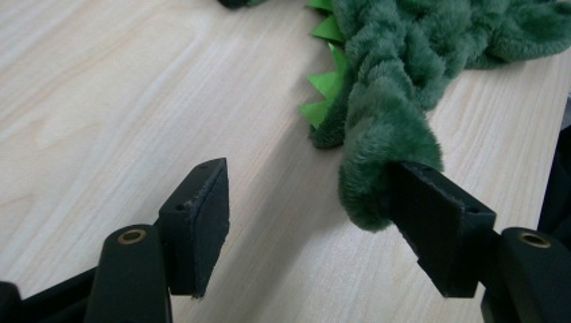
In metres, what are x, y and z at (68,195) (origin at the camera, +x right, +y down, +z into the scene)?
(-0.100, 0.016, 0.133)

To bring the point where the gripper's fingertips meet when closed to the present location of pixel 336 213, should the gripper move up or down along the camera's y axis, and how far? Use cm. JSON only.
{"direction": "down", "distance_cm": 2.0}

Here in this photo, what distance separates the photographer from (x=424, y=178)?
0.083 m

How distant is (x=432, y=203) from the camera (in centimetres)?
7.8

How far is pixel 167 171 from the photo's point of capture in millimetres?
144

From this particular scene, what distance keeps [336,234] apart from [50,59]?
0.173 m

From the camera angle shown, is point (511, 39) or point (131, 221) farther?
point (511, 39)

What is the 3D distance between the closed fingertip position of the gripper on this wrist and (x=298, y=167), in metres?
0.044

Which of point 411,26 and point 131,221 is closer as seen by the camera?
point 131,221

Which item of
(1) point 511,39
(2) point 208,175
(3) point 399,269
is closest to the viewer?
(2) point 208,175

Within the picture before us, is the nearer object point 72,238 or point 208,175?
point 208,175

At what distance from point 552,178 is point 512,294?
0.314 m

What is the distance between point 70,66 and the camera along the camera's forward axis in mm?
151

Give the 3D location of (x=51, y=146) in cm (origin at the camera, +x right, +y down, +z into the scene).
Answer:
(-11.1, -0.8, 13.8)

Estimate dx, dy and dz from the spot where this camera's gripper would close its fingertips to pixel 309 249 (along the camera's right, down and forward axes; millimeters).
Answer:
(2, 36, 32)

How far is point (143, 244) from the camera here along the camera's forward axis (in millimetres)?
65

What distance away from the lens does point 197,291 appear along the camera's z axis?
73 millimetres

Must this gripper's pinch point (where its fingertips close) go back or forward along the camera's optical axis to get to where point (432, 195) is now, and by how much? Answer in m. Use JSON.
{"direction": "back", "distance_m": 0.036}

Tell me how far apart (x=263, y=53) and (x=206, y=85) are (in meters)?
0.040

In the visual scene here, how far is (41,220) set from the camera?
129 mm

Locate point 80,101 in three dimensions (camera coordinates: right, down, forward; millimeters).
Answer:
(-104, -30, 146)

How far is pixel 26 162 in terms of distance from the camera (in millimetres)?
134

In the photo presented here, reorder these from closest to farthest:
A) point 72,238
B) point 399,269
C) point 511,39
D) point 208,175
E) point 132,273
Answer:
point 132,273, point 208,175, point 72,238, point 399,269, point 511,39

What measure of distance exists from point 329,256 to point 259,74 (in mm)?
107

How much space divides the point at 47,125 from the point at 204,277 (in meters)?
0.124

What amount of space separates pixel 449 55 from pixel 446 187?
0.125m

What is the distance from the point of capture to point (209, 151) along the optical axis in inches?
5.94
